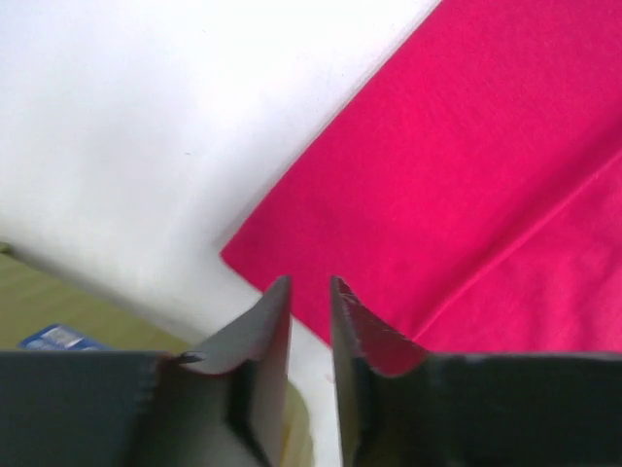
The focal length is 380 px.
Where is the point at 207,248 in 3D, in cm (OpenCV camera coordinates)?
(-7.3, 0.3, 27.2)

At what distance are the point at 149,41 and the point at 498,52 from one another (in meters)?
0.206

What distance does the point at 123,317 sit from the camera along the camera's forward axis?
26.7 cm

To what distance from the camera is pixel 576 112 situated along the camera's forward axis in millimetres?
198

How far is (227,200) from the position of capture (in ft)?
0.847

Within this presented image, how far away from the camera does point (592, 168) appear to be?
0.204 m

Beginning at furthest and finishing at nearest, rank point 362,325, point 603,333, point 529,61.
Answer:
point 603,333
point 529,61
point 362,325

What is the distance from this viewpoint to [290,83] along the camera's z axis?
0.228m

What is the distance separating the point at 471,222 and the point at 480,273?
3.3 centimetres

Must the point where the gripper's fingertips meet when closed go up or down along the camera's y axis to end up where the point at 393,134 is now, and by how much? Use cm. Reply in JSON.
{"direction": "up", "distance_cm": 8.1}

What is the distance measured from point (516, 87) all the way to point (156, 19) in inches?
8.43

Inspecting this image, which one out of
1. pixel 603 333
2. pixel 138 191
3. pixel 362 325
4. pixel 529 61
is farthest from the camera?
pixel 138 191

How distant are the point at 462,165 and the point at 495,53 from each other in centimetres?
6.0

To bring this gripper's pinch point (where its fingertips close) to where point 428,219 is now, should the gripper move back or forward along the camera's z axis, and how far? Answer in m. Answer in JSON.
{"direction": "forward", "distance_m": 0.083}

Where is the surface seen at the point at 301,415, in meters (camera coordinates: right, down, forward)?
(-0.006, 0.121, 0.272)

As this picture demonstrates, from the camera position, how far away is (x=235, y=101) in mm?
238

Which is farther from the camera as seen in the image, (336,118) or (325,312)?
(325,312)

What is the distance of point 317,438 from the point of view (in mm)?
298

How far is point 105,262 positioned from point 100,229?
2.6 cm

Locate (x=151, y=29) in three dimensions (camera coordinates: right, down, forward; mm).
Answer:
(-99, -134, 236)

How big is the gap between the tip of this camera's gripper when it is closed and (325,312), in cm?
12.0

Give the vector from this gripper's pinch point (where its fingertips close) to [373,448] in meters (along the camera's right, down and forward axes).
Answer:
(0.011, 0.013, -0.092)

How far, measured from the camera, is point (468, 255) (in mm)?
234

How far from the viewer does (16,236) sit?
305 millimetres

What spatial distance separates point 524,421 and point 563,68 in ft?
0.736
